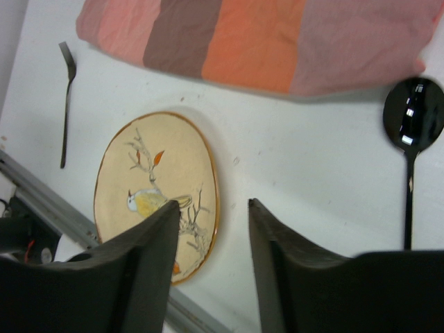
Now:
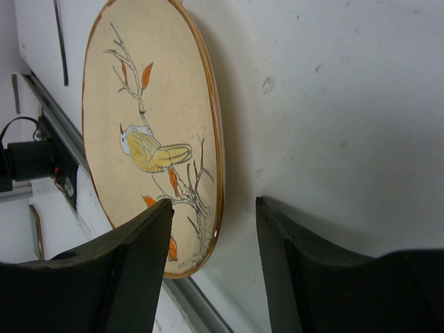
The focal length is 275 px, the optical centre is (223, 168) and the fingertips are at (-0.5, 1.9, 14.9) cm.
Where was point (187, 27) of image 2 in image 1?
[196, 132]
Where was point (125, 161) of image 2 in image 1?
[131, 216]
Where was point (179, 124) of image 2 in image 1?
[183, 184]
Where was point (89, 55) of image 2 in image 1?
[111, 146]
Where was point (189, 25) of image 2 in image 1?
[198, 131]
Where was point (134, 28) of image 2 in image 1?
[153, 131]
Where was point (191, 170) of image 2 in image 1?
[190, 210]
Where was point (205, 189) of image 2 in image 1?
[202, 219]
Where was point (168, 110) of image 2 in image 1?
[174, 177]
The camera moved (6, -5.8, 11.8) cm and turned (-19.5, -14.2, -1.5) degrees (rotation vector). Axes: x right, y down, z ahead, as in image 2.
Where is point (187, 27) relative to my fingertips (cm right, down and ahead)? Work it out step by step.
Match in image 1: (196, 132)
Lens distortion: small
Without the rotation = (196, 132) rotated by (19.5, 14.2, 1.5) degrees = (269, 27)
Disparity in x = 269 - 187 = 82 px
Pixels from centre = 269 - 223 = 46 px
Depth = (focal length * move right - pixels from centre * move ahead) / disparity = (275 * 6 - 46 * 11.8) / 82 = (1650 - 542.8) / 82 = 1107.2 / 82 = 13.5 cm
Right of the camera = (x - centre x) * depth / focal length = (187 - 223) * 13.5 / 275 = -1.8 cm
Down from the camera = (y - centre y) * depth / focal length = (27 - 168) * 13.5 / 275 = -6.9 cm
From the fingertips = (right, down, depth) - fingertips = (-1.8, -6.9, 13.5) - (-0.5, 1.9, 14.9) = (-1.3, -8.8, -1.4) cm
Between the fingers? no
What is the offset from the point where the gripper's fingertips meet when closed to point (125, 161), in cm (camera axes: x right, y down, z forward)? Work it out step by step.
Match in image 1: (131, 216)
Lens distortion: small
Without the rotation = (131, 216) rotated by (19.5, 14.2, 1.5) degrees = (203, 120)
Disparity in x = 203 - 125 = 78 px
Pixels from centre = 203 - 223 = -20 px
Depth = (focal length * move right - pixels from centre * move ahead) / disparity = (275 * 6 - (-20) * 11.8) / 78 = (1650 - (-236)) / 78 = 1886 / 78 = 24.2 cm
Right of the camera = (x - centre x) * depth / focal length = (125 - 223) * 24.2 / 275 = -8.6 cm
Down from the camera = (y - centre y) * depth / focal length = (161 - 168) * 24.2 / 275 = -0.6 cm
From the fingertips = (right, down, depth) - fingertips = (-8.6, -0.6, 24.2) - (-0.5, 1.9, 14.9) = (-8.1, -2.5, 9.3) cm
Between the fingers? no
